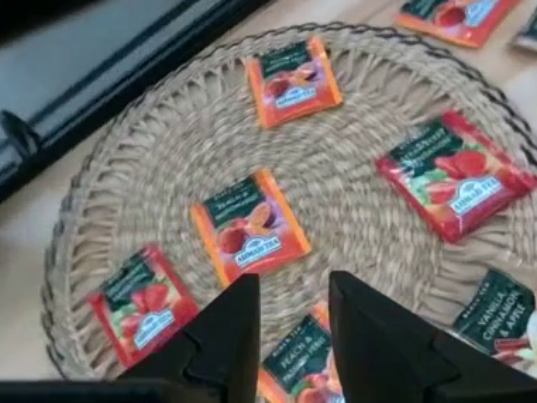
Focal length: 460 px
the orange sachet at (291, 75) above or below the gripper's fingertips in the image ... Above.
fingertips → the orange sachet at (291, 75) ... 29.0 cm.
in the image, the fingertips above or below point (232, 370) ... Above.
